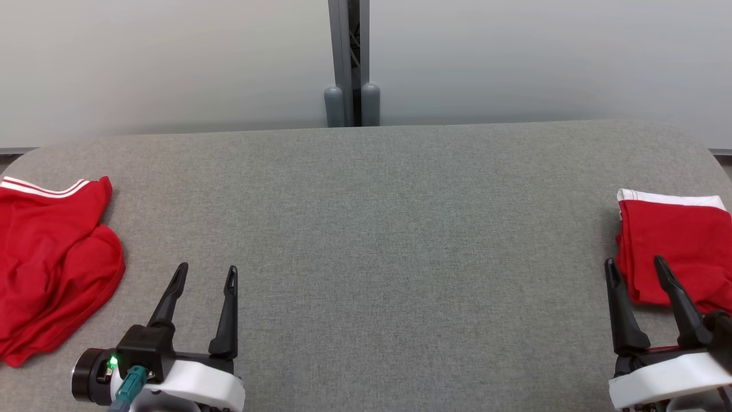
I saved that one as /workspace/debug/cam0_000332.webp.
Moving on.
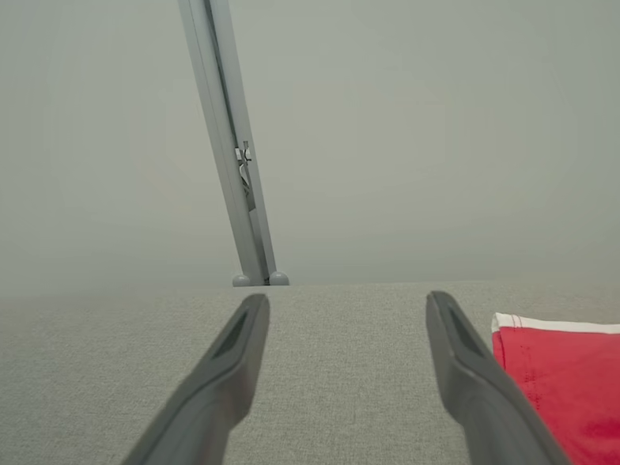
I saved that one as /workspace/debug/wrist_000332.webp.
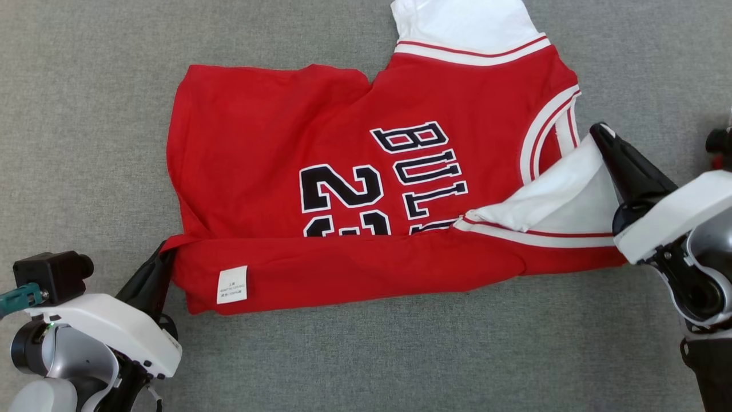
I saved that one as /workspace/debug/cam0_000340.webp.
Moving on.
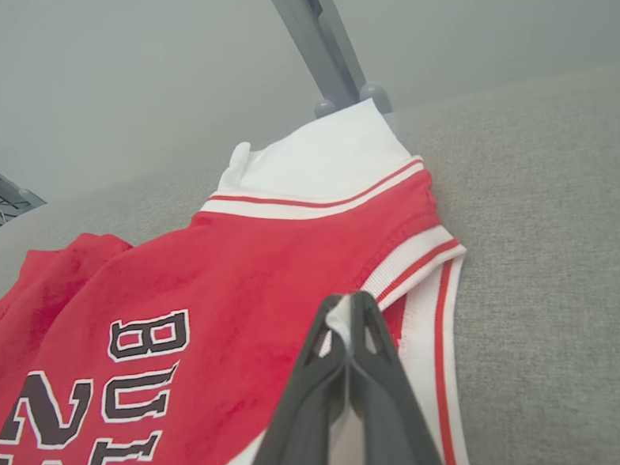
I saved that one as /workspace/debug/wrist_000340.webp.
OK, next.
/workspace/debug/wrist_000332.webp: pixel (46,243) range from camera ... 87.2 cm
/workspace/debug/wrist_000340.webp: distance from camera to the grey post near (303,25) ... 54.4 cm
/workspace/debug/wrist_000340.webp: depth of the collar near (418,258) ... 15.7 cm
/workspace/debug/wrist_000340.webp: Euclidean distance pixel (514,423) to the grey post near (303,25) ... 54.8 cm
